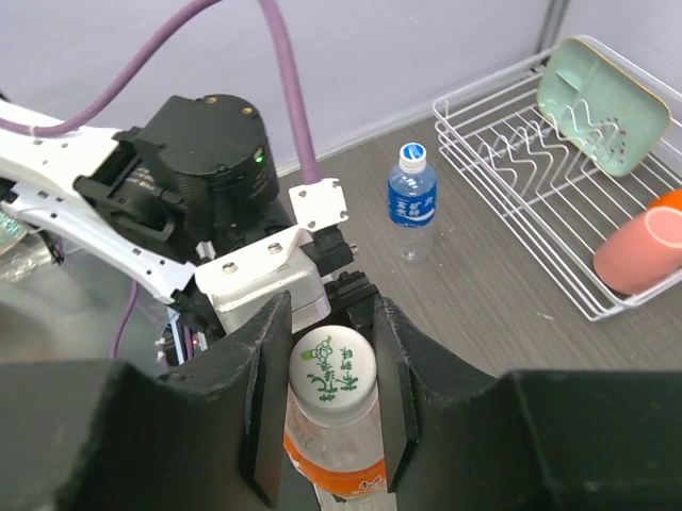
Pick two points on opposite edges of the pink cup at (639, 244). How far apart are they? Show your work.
Physical size ~ 7.8 cm
Edge pixels: (626, 224), (663, 279)
Apparent size = sqrt((663 - 626)**2 + (279 - 224)**2) = 66 px
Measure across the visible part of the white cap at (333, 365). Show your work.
Physical size ~ 3.1 cm
Edge pixels: (333, 326), (333, 427)
Apparent size = 427 - 326 = 101 px
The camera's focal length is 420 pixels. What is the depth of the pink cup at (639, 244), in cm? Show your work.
Distance = focal length * physical size / apparent size = 420 * 7.8 / 66 = 49.6 cm
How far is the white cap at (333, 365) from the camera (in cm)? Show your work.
Distance = focal length * physical size / apparent size = 420 * 3.1 / 101 = 12.9 cm
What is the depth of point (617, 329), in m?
0.55
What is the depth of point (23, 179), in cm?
32.1
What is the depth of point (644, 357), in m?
0.53
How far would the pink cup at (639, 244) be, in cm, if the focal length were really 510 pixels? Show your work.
Distance = focal length * physical size / apparent size = 510 * 7.8 / 66 = 60.3 cm
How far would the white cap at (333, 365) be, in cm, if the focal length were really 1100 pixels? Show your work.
Distance = focal length * physical size / apparent size = 1100 * 3.1 / 101 = 33.8 cm
